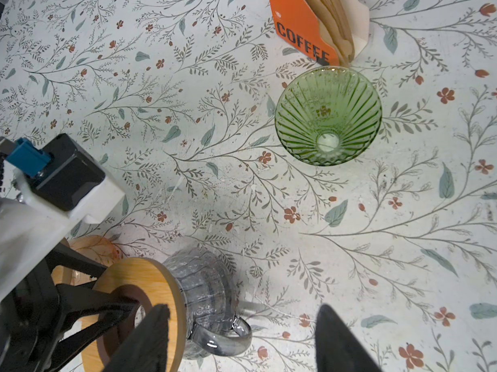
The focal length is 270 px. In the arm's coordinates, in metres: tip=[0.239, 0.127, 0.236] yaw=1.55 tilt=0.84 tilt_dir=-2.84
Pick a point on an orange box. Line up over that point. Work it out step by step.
Orange box: at (297, 29)
Going straight down, the gripper lands at: (309, 278)
Offset right in the image: about 0.011 m, ignoring height (the point only appears left of the landing spot because of the viewpoint)
Offset up in the image: about 0.269 m
Image right, in the arm's axes = (cos(yaw), sin(yaw)) = (cos(1.55), sin(1.55)) = (0.021, 1.000)
Image up, in the arm's axes = (-sin(yaw), cos(yaw)) = (-1.000, 0.021)
Move = offset right * image right + offset up * image up = 0.011 * (0.021, 1.000) + 0.269 * (-1.000, 0.021) = (-0.269, 0.017) m
Goal = tip + move = (0.239, 0.127) + (-0.269, 0.017) = (-0.030, 0.144) m
Distance to move = sqrt((-0.269)^2 + 0.017^2) = 0.270 m
Lined up to begin with (within 0.02 m)? 0.270 >= 0.02, so no
